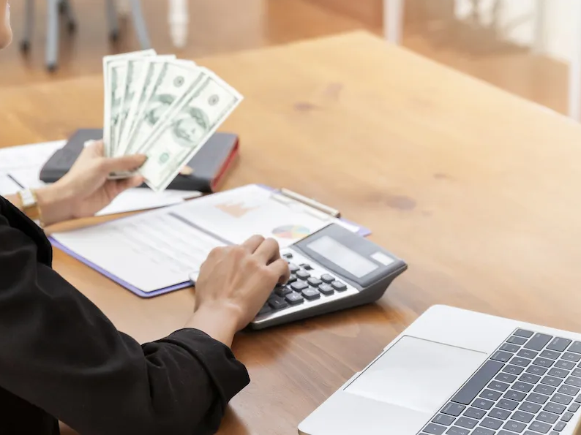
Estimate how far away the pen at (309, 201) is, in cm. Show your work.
Edges: (279, 189), (340, 215)
Actual span parallel to the image plane ≈ 8.4 cm
Span in pixels = √((340 - 279)² + (215 - 189)²) = 66 px
Focal length ≈ 1090 px
Depth = focal length × actual span / span in pixels = 1090 × 8.4 / 66 = 138.7 cm
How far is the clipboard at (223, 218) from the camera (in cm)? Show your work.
Edges: (51, 240), (366, 230)
Actual span parallel to the image plane ≈ 37.7 cm
Span in pixels = √((366 - 51)² + (240 - 230)²) = 315 px
Depth = focal length × actual span / span in pixels = 1090 × 37.7 / 315 = 130.5 cm
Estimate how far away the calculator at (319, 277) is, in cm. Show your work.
Edges: (265, 302), (406, 268)
Actual span parallel to the image plane ≈ 15.2 cm
Span in pixels = √((406 - 265)² + (302 - 268)²) = 145 px
Depth = focal length × actual span / span in pixels = 1090 × 15.2 / 145 = 114.3 cm
